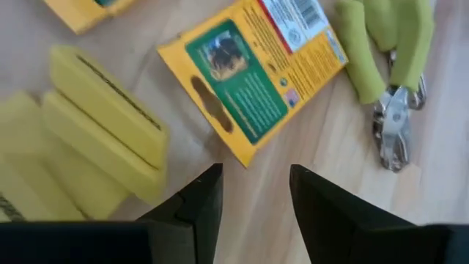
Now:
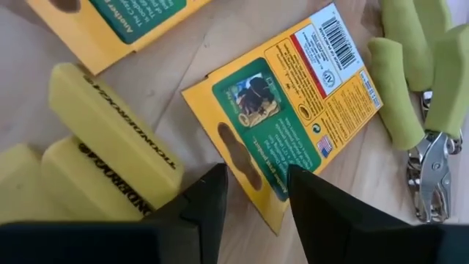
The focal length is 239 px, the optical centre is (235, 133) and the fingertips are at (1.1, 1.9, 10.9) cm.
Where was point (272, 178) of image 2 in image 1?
[243, 124]
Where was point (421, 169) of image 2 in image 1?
[383, 121]
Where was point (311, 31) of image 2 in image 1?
out of view
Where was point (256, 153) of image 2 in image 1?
[228, 103]
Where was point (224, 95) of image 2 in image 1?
[196, 53]
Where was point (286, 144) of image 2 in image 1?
[256, 96]
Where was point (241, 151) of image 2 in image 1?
[214, 101]
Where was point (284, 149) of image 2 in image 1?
[254, 101]
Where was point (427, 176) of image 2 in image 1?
[389, 126]
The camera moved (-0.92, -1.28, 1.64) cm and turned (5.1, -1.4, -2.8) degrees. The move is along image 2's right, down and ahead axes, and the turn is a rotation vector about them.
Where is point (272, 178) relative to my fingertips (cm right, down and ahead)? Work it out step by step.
In image 1: (243, 124)
Lens distortion: small
Corrected for the turn = (243, 124) rotated by (-5.1, 1.4, 2.8) degrees = (249, 146)
Disparity in y = 146 - 178 = -32 px
Pixels from centre = 146 - 133 = 13 px
Depth = (focal length × move down - pixels from centre × move ahead) / disparity = (239 × (-1.28) - 13 × 1.64) / (-32) = (-305.92 - 21.32) / (-32) = -327.24 / (-32) = 10.2 cm
Right of the camera = (x - centre x) × depth / focal length = (272 - 235) × 10.2 / 239 = 1.6 cm
Down from the camera = (y - centre y) × depth / focal length = (178 - 133) × 10.2 / 239 = 1.9 cm
From the fingertips = (right, down, depth) - fingertips = (1.6, 1.9, 10.2) - (1.1, 1.9, 10.9) = (0.5, 0.0, -0.7) cm
Would closing now pinch that exact spot? yes
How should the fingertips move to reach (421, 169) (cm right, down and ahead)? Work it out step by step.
In image 1: (383, 121)
Lens distortion: small
Corrected for the turn = (383, 121) rotated by (-5.1, 1.4, 2.8) degrees = (391, 150)
Disparity in x = 391 - 421 = -30 px
Pixels from centre = 391 - 235 = 156 px
Depth = (focal length × move right - pixels from centre × move ahead) / disparity = (239 × (-0.92) - 156 × 1.64) / (-30) = (-219.88 - 255.84) / (-30) = -475.72 / (-30) = 15.9 cm
Right of the camera ≈ 12.5 cm
Down from the camera ≈ 2.5 cm
From the fingertips = (right, down, depth) - fingertips = (12.5, 2.5, 15.9) - (1.1, 1.9, 10.9) = (11.4, 0.6, 5.0) cm
Would closing now pinch that exact spot? no
